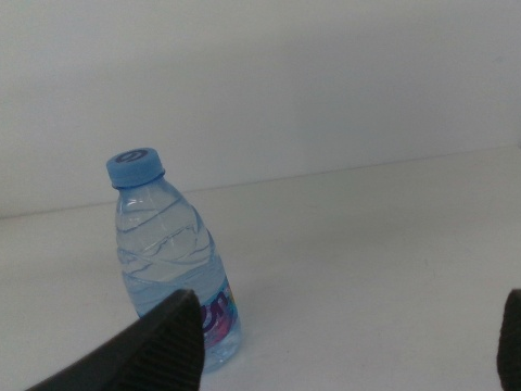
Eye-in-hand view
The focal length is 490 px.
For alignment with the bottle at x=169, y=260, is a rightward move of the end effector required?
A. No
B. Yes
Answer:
A. No
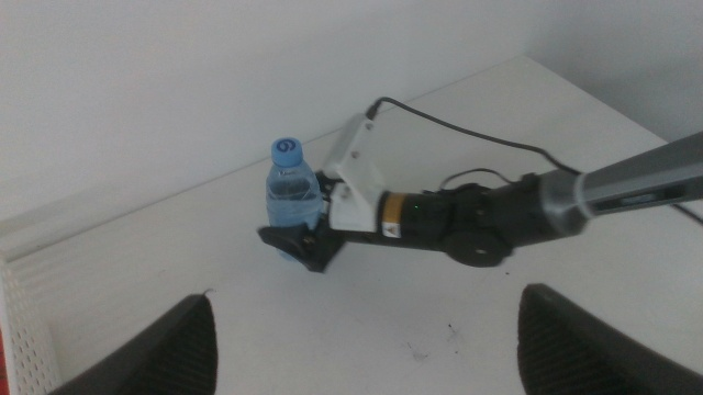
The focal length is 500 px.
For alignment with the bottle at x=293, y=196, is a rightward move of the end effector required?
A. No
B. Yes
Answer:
A. No
